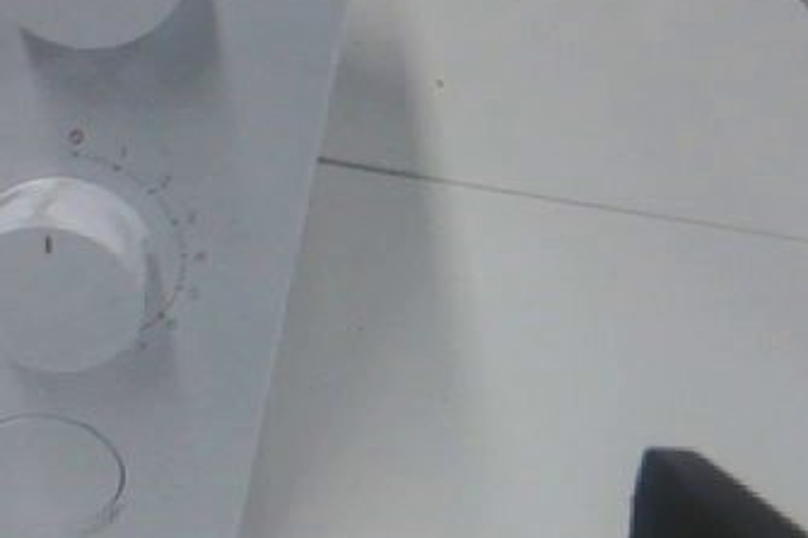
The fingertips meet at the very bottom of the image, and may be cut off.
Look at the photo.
From the fingertips, the distance to the round button comes to 163mm.
